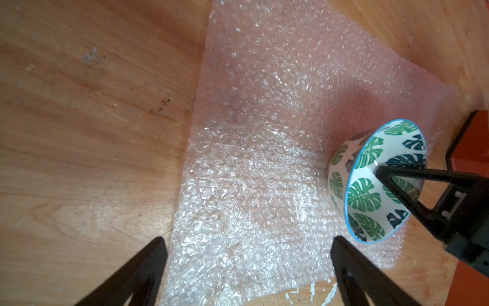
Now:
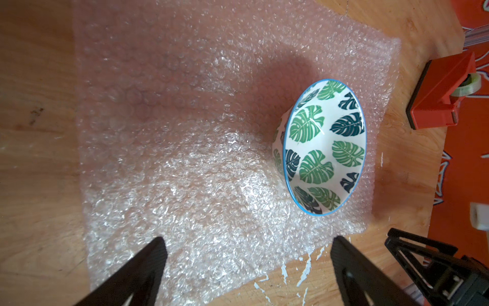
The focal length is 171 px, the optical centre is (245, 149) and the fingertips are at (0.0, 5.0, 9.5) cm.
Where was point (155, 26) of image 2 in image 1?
[260, 48]
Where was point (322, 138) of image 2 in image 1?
[374, 168]
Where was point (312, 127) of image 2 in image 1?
[368, 156]
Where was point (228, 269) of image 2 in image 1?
[270, 273]
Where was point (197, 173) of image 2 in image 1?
[263, 177]
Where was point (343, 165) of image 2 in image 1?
[393, 201]
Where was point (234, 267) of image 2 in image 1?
[276, 272]
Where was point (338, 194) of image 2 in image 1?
[383, 227]
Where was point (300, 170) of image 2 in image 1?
[347, 194]
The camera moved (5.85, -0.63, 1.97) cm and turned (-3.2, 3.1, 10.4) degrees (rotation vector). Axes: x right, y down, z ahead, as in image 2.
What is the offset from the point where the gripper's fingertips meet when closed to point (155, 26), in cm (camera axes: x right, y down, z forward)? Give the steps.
Same point in image 1: (260, 48)
Lens distortion: small
Corrected for the turn = (260, 48) rotated by (3.2, -3.1, -10.4) degrees = (231, 34)
Shift in x = 231 - 155 = 76 px
Pixels from centre = 231 - 245 = -14 px
Depth = (focal length * move right - pixels from centre * move ahead) / shift = (171 * 5.85 - (-14) * 1.97) / 76 = (1000.35 - (-27.58)) / 76 = 1027.93 / 76 = 13.5 cm
Right of the camera ~ -7.1 cm
Down from the camera ~ -9.1 cm
Offset = (right, down, depth) - fingertips = (-7.1, -9.1, 13.5) - (0.0, 5.0, 9.5) = (-7.1, -14.1, 4.0) cm
Between the fingers? no
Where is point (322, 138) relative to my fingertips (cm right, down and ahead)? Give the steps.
Same point in image 1: (374, 168)
Lens distortion: small
Corrected for the turn = (374, 168) rotated by (3.2, -3.1, -10.4) degrees = (360, 136)
Shift in x = 360 - 322 = 38 px
Pixels from centre = 360 - 245 = 115 px
Depth = (focal length * move right - pixels from centre * move ahead) / shift = (171 * 5.85 - 115 * 1.97) / 38 = (1000.35 - 226.55) / 38 = 773.8 / 38 = 20.4 cm
Right of the camera ~ 9.0 cm
Down from the camera ~ -1.2 cm
Offset = (right, down, depth) - fingertips = (9.0, -1.2, 20.4) - (0.0, 5.0, 9.5) = (9.0, -6.2, 10.9) cm
Between the fingers? no
